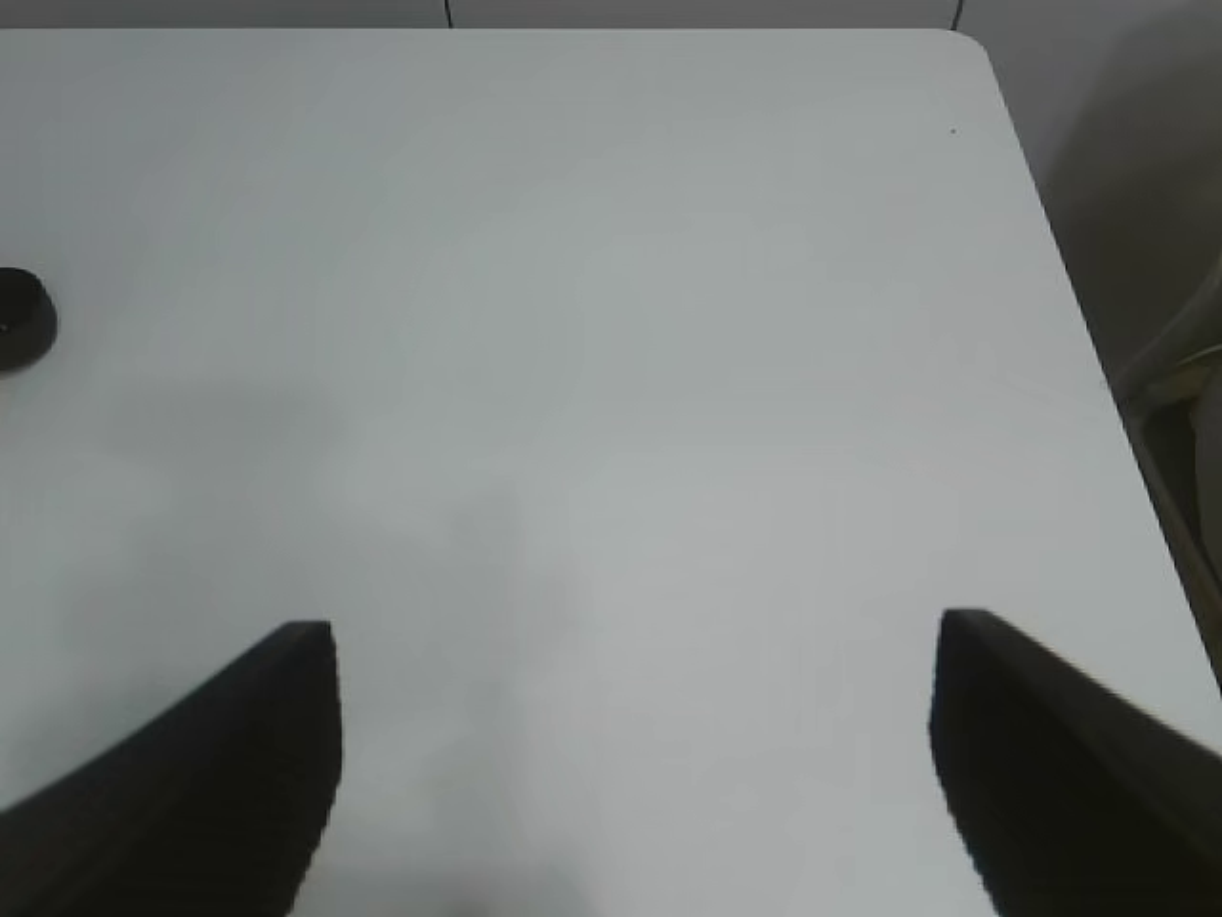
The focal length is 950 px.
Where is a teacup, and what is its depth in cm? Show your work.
Location: (20, 316)
Opposite edges: (28, 272), (28, 365)
Size in pixels = 365 − 272 = 93 px
Actual size ≈ 4.2 cm
Distance = focal length × actual size ÷ size in pixels = 950 × 4.2 ÷ 93 = 42.9 cm
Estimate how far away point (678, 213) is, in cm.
50.1
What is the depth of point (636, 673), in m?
0.356
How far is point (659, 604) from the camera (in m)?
0.373
